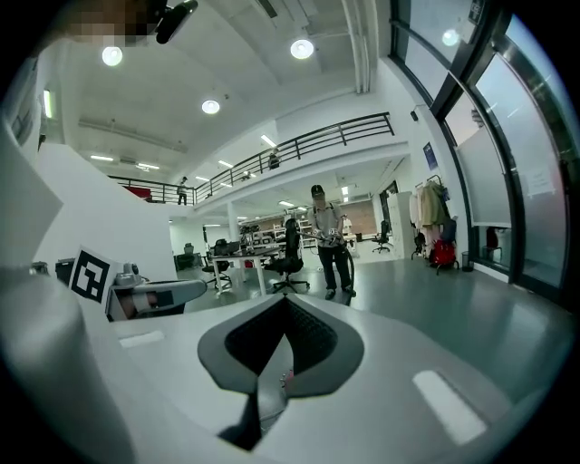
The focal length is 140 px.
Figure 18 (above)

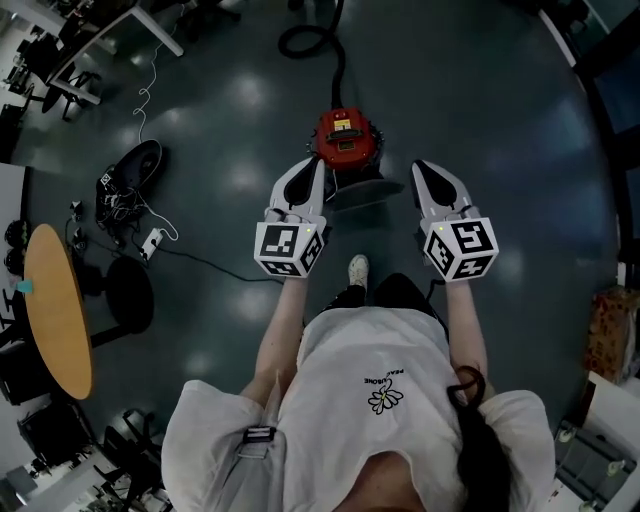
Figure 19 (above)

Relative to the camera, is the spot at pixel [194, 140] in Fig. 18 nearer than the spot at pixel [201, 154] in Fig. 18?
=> Yes
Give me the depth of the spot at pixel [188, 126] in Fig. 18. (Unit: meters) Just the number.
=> 3.69
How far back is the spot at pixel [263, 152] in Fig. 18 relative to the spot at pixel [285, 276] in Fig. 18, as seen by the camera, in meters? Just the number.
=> 1.60
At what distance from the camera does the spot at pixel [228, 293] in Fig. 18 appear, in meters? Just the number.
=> 2.30
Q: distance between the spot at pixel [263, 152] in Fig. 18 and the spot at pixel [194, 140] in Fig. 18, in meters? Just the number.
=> 3.48
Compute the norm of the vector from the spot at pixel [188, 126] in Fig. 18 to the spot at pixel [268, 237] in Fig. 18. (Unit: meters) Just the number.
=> 5.14
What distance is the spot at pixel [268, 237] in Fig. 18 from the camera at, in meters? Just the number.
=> 3.94
